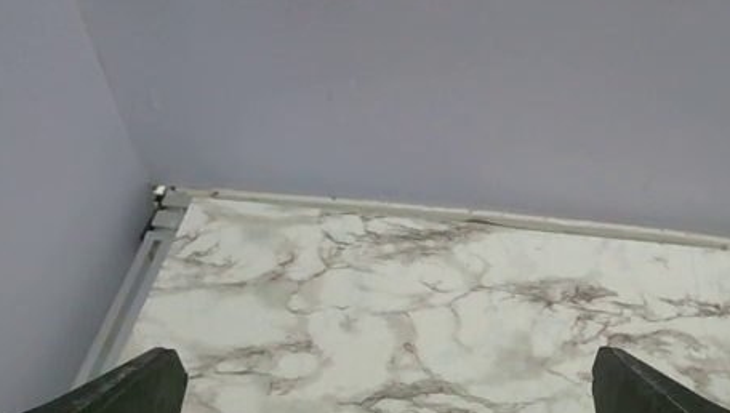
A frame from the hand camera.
Along the viewing direction, how far away is the spot at pixel (618,108)? Answer in cm. Answer: About 59.6 cm.
So how far away from us is the spot at pixel (197,392) in this picture? Answer in cm. Answer: About 57.9 cm.
Report the depth value at the spot at pixel (308,362). Answer in cm. Answer: About 59.4 cm.
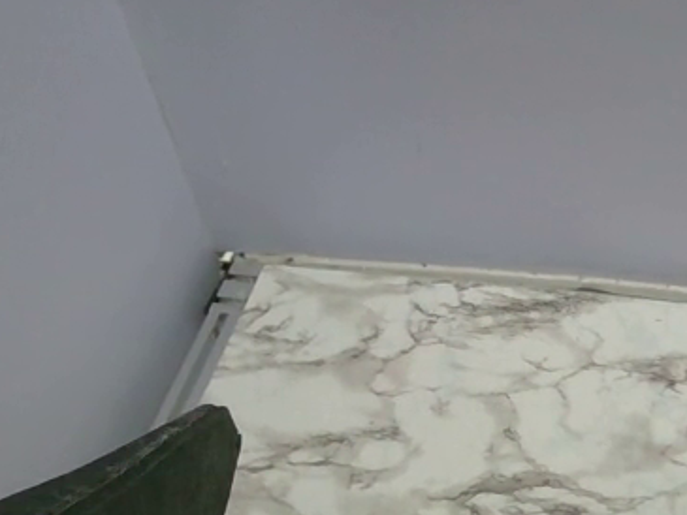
Along the viewing direction, how far away is the spot at pixel (430,106)? Answer in cm. Answer: About 63.5 cm.
So how far away from us is the spot at pixel (38,350) in this picture? Answer in cm. Answer: About 58.5 cm.
Report the depth value at the spot at pixel (610,55). Answer in cm. Answer: About 55.6 cm.
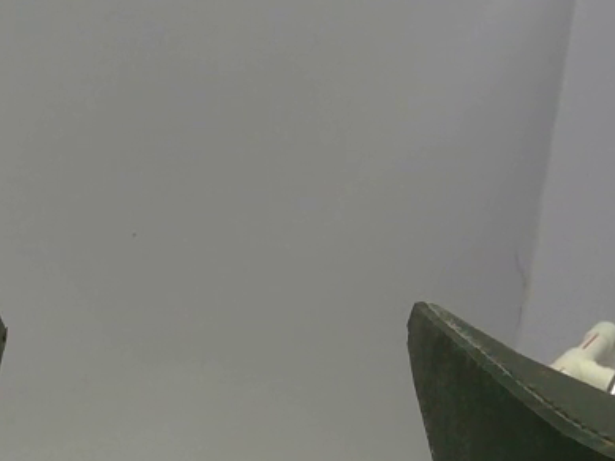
Along the viewing direction, how far away is the spot at pixel (40,46)? Answer in cm. Answer: About 63.3 cm.
So how far away from us is the spot at pixel (443,109) in this picture? Answer in cm. Answer: About 90.1 cm.
Report the depth value at the spot at pixel (119,368). Answer in cm. Answer: About 77.3 cm.
